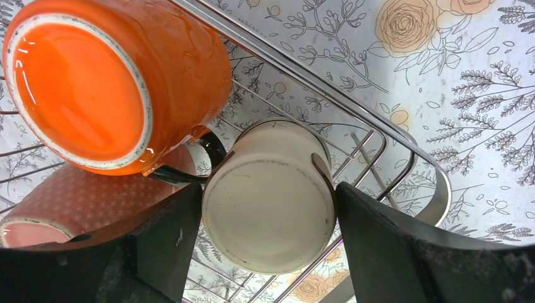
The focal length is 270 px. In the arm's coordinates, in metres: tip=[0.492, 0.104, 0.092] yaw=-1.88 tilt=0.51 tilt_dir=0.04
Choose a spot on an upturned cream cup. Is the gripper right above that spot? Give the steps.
Upturned cream cup: pixel (268, 218)
Spot straight below the gripper: (268, 188)
Offset right in the picture ~ 0.005 m
Offset up in the picture ~ -0.003 m
Picture right, in the arm's axes = (cos(yaw), sin(yaw)) = (cos(-1.88), sin(-1.88)) = (-0.304, -0.953)
Picture up, in the arm's axes = (-sin(yaw), cos(yaw)) = (0.953, -0.304)
Move = offset right * picture right + offset up * picture up = 0.005 * (-0.304, -0.953) + (-0.003) * (0.953, -0.304) = (-0.004, -0.004) m
Target = tip + move = (0.492, 0.104) + (-0.004, -0.004) = (0.488, 0.100) m
Distance to move = sqrt((-0.004)**2 + (-0.004)**2) = 0.006 m
Lined up (within 0.02 m)? 0.006 < 0.02, so yes
